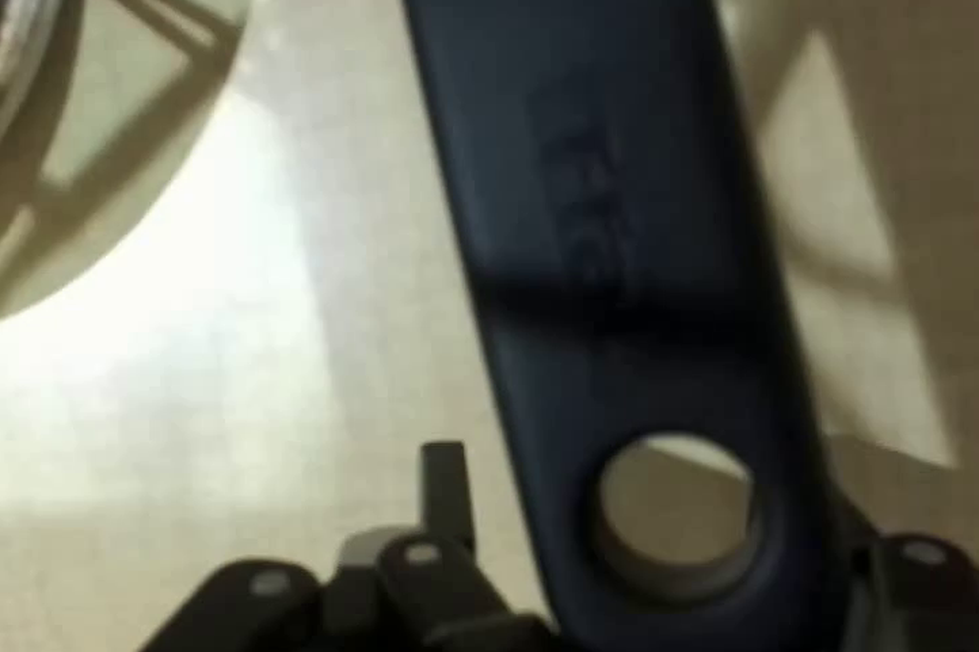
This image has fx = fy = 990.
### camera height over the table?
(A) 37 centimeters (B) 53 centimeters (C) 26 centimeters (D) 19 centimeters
(D)

